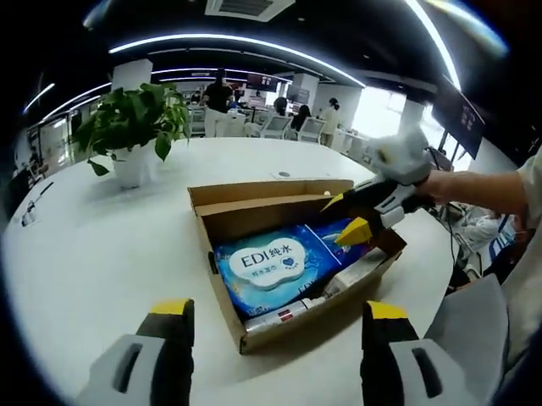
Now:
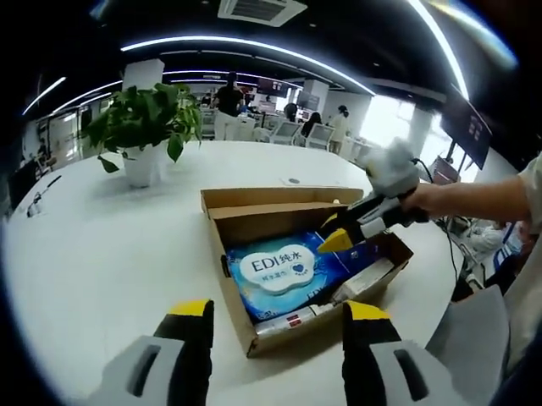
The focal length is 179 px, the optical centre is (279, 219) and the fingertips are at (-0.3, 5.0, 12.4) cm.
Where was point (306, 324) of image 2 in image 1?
[298, 318]
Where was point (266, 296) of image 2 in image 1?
[256, 292]
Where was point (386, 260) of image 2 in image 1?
[379, 250]
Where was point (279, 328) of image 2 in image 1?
[269, 324]
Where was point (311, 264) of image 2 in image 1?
[301, 257]
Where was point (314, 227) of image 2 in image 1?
[304, 219]
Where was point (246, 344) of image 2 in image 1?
[237, 341]
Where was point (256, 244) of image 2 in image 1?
[245, 239]
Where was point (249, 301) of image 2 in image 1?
[239, 297]
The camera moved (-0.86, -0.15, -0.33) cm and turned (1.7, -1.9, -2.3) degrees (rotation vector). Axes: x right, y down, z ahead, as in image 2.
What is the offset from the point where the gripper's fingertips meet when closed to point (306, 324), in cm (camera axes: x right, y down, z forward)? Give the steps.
In image 1: (298, 318)
Lens distortion: too large to triangulate
Depth ≈ 14.5 cm
Right of the camera ≈ 2.6 cm
Down from the camera ≈ 9.8 cm
From the fingertips = (right, down, depth) − fingertips = (2.6, 9.8, 14.5) − (-0.3, 5.0, 12.4) = (2.9, 4.8, 2.1) cm
If I closed now, would that point be between the fingertips? no
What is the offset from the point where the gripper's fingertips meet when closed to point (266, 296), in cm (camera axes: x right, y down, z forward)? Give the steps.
In image 1: (256, 292)
Lens distortion: small
Without the rotation = (256, 292) rotated by (-1.7, 1.9, 2.3) degrees = (259, 297)
Shift in x = 259 − 266 = -7 px, too small to triangulate
Depth ≈ 20.5 cm
Right of the camera ≈ -1.6 cm
Down from the camera ≈ 9.4 cm
From the fingertips = (right, down, depth) − fingertips = (-1.6, 9.4, 20.5) − (-0.3, 5.0, 12.4) = (-1.3, 4.4, 8.1) cm
If I closed now, would that point be between the fingertips? no
